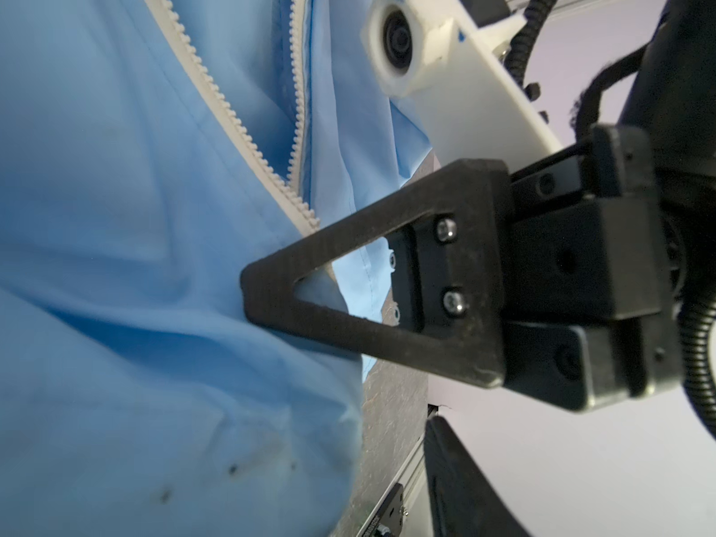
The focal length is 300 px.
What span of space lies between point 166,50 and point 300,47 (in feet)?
0.26

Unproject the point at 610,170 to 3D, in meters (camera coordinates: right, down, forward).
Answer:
(0.064, -0.023, 0.076)

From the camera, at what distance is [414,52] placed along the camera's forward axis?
10.7 centimetres

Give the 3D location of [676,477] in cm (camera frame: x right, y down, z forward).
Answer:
(50.9, 31.3, 49.0)

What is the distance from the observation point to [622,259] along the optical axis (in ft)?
0.24

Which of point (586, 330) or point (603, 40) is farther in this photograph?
point (603, 40)

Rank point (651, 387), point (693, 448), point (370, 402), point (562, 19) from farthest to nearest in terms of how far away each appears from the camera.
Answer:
1. point (562, 19)
2. point (693, 448)
3. point (370, 402)
4. point (651, 387)

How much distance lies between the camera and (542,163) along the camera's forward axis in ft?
0.30

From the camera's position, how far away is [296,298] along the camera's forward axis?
0.311 feet

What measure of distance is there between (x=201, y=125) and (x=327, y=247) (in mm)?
59

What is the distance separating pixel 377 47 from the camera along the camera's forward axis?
11.8cm

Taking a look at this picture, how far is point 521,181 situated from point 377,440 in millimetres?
378

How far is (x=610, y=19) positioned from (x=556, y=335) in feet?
2.27

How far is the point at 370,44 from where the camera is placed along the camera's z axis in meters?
0.12

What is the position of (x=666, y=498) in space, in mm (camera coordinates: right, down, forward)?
(502, 350, 500)

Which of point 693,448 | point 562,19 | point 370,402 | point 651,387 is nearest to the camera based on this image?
point 651,387

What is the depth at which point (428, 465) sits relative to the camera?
8.6 centimetres

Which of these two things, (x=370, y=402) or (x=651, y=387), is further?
(x=370, y=402)

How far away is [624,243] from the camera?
74mm

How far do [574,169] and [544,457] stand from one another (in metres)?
0.68

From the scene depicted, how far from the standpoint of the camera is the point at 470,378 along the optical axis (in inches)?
3.57

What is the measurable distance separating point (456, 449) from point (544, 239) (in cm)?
5.8

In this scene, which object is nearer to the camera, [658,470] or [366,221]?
[366,221]
